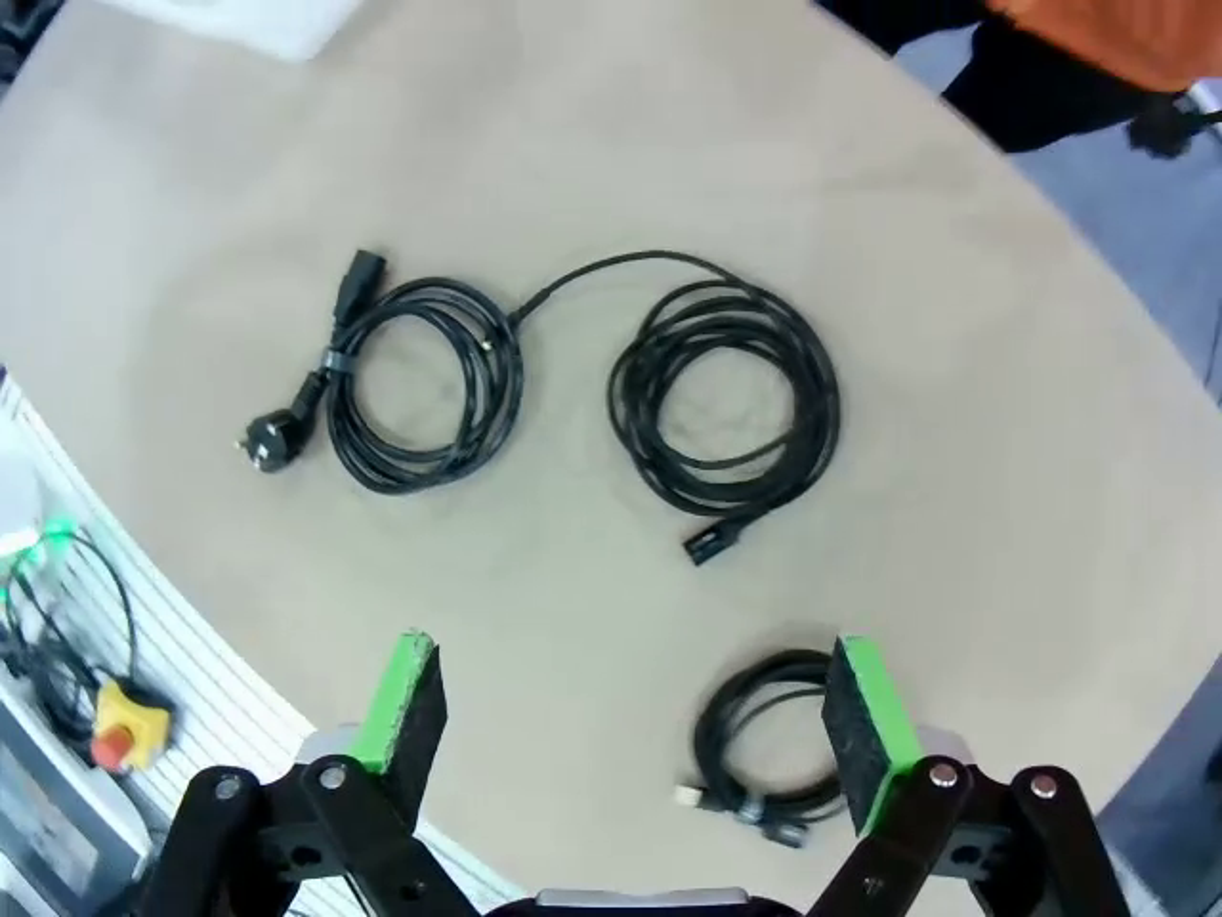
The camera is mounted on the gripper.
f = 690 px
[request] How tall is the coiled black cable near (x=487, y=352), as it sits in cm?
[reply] Around 2.6 cm
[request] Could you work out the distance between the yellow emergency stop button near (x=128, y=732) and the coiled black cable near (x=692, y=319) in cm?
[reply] Around 68.0 cm
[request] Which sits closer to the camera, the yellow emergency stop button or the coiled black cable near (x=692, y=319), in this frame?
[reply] The coiled black cable
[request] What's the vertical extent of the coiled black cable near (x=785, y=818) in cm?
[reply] Around 2.0 cm
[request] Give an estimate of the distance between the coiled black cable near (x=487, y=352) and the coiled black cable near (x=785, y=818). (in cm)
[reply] Around 35.0 cm
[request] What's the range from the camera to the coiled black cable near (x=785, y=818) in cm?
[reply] Around 40.6 cm
